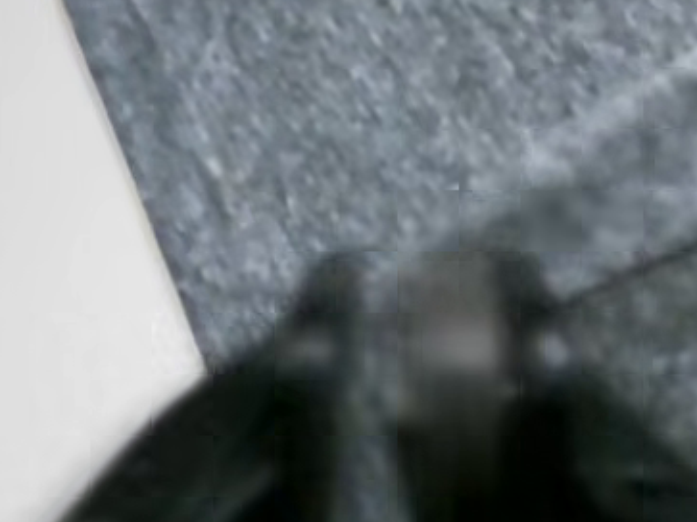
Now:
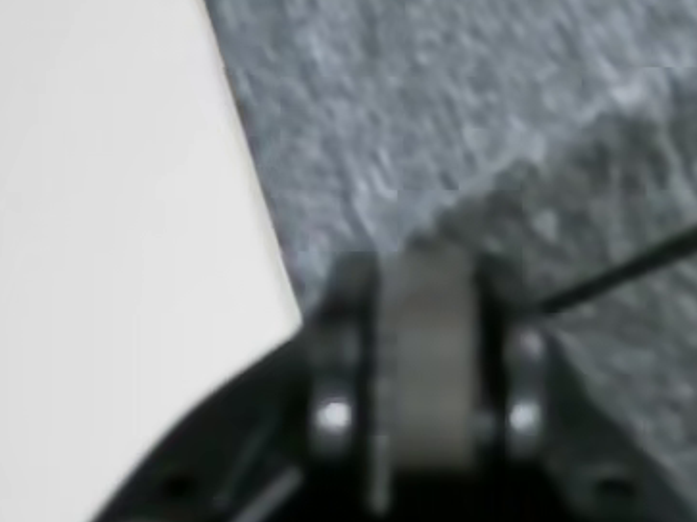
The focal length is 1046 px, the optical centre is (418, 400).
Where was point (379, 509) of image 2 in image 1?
moved
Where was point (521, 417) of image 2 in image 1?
on the gripper
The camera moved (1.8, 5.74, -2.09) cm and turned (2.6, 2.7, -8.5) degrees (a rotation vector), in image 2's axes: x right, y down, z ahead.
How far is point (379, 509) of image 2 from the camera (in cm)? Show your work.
Same point in image 1: it moved, so can't triangulate
Depth ≈ 9.4 cm
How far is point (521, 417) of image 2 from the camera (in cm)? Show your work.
Same point in image 1: it moves with the camera, so can't triangulate
Depth ≈ 9.3 cm
